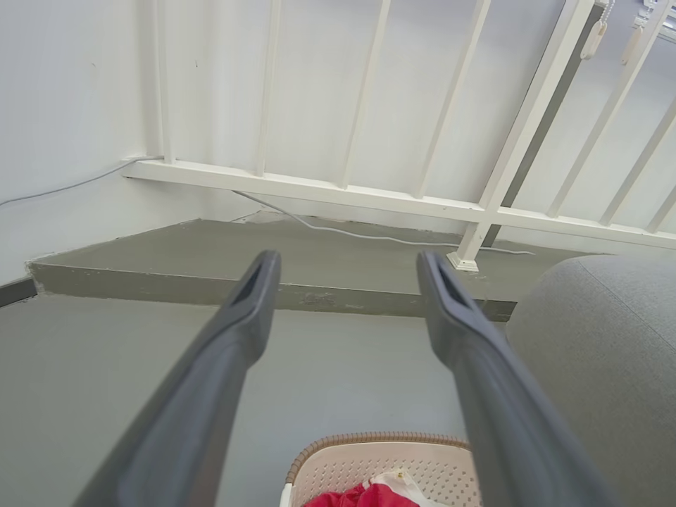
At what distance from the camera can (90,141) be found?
596mm

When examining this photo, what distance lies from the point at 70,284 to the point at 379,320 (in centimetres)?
64.8

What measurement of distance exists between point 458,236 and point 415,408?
632 mm

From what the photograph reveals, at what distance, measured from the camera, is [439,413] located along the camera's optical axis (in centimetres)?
63.1

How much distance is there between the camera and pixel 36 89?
1.632 ft

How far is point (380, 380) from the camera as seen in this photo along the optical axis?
668 mm

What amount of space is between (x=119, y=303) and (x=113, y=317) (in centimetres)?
4.1

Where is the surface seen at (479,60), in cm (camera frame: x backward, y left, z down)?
(-82.2, -35.1, -47.8)

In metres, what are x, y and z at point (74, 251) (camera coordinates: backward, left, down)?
(-0.678, 0.536, -0.005)

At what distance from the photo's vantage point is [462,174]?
1.025 meters

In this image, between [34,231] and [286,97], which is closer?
[34,231]

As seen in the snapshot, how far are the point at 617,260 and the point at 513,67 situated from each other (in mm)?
554

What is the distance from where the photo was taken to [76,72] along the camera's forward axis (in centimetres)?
52.7

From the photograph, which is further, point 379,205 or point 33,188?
point 379,205

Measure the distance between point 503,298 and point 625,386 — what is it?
411 mm

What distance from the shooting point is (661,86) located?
31.58 inches

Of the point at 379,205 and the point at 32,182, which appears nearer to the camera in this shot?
the point at 32,182

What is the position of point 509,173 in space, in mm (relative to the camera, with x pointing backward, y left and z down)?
(-805, -407, -191)

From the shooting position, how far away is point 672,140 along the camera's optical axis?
2.823 feet

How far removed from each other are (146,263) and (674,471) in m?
0.878

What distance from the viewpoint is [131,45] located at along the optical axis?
1.868 feet
